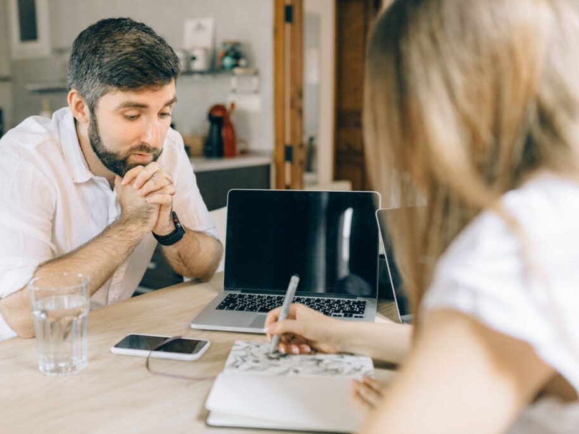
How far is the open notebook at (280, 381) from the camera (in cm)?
78.3
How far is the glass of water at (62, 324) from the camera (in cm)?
93.2
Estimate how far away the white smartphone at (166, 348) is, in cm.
97.6
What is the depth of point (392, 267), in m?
1.21
